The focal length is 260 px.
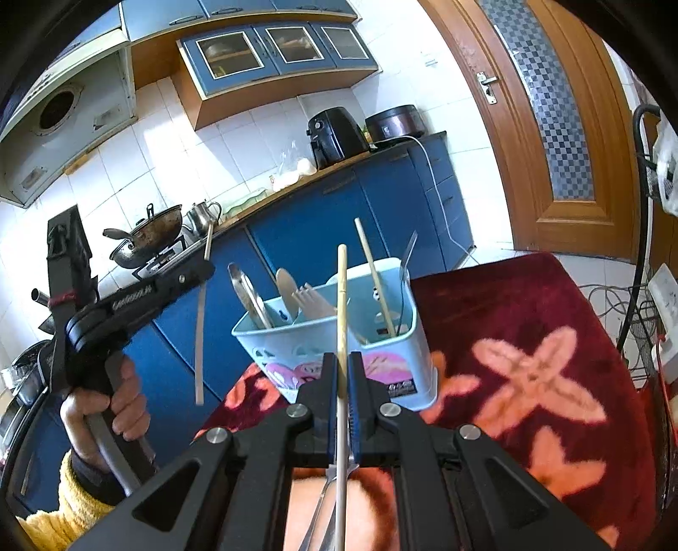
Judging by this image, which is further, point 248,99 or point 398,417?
point 248,99

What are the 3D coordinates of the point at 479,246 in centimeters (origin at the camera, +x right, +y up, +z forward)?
(92.4, 31.9, 153.0)

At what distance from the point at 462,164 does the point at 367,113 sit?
0.745 metres

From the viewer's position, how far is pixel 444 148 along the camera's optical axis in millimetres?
1248

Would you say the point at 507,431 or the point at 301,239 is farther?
the point at 301,239

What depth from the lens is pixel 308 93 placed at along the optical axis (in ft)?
4.062

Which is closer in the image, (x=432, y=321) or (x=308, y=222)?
(x=432, y=321)

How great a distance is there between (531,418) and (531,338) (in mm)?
111

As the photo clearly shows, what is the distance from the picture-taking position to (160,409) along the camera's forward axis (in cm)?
60.8

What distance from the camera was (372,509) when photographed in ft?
0.544

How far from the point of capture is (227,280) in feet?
2.322

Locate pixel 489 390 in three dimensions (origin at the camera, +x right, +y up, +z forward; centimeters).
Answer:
(15.5, -10.0, 22.3)

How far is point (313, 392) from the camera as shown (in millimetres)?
93

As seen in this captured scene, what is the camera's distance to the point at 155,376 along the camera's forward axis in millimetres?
598

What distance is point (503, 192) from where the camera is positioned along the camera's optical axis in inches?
46.74

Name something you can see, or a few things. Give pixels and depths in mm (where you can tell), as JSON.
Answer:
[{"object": "utensil box", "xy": [314, 344], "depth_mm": 229}, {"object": "wooden chopstick", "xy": [341, 297]}]

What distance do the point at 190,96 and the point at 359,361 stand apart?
1286 millimetres

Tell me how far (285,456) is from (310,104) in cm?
170.2
